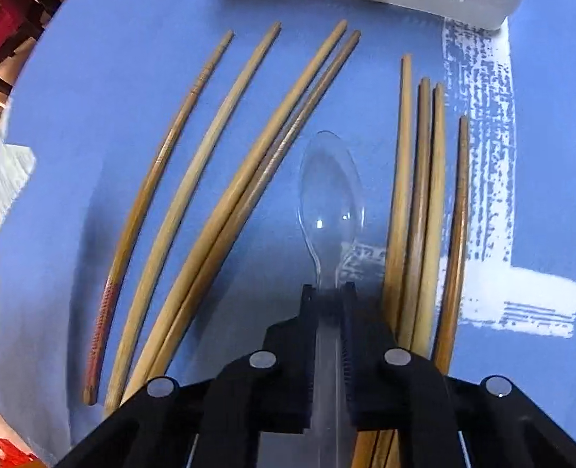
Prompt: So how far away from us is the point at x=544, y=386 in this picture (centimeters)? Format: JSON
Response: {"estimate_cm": 10.9}

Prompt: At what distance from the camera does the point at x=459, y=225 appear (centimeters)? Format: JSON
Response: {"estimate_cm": 12.5}

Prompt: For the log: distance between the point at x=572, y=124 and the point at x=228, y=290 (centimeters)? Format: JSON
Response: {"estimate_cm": 19.4}

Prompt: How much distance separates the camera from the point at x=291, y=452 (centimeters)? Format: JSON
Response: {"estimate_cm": 12.8}

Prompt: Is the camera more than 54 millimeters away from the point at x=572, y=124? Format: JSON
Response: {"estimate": true}

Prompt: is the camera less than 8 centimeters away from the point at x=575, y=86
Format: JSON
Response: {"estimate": false}

